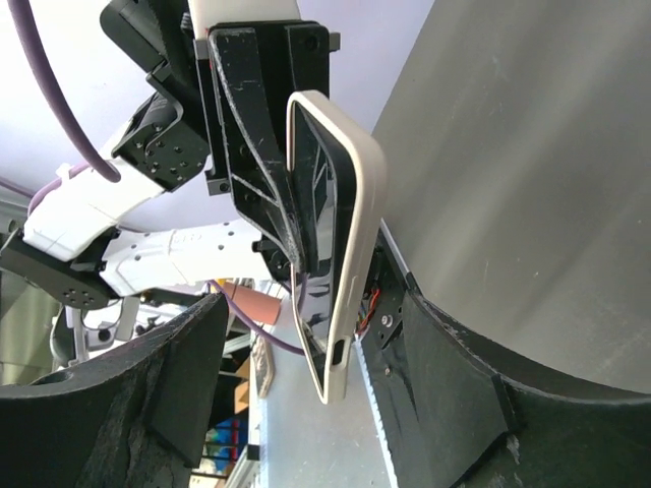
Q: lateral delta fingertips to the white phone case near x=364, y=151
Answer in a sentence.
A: To be in line with the white phone case near x=364, y=151, the fingertips should slide 1.6cm right.
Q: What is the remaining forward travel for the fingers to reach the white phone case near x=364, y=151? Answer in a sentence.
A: The fingertips would draw level with the white phone case near x=364, y=151 after a forward move of 2.2cm.
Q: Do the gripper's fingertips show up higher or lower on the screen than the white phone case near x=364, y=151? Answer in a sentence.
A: In the image, the gripper's fingertips appear lower than the white phone case near x=364, y=151.
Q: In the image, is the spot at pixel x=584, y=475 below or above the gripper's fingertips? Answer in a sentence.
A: The spot at pixel x=584, y=475 appears below the gripper's fingertips in the image.
